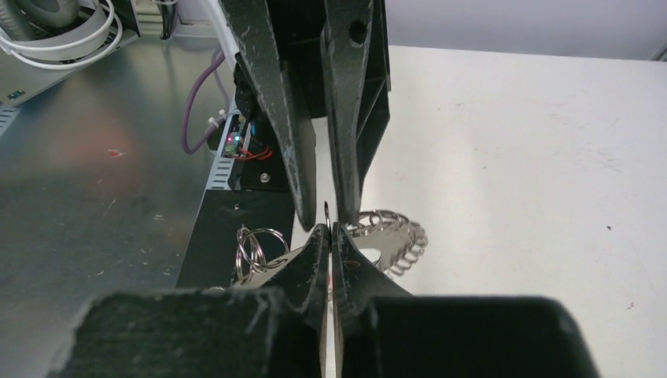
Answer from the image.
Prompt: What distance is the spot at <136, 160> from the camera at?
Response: around 50.1 cm

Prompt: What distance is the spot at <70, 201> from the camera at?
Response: around 45.9 cm

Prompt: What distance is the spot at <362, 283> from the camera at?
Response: around 8.3 cm

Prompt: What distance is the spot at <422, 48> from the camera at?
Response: around 67.0 cm

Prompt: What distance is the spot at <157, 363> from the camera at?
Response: around 2.9 cm

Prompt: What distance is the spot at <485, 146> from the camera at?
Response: around 53.0 cm

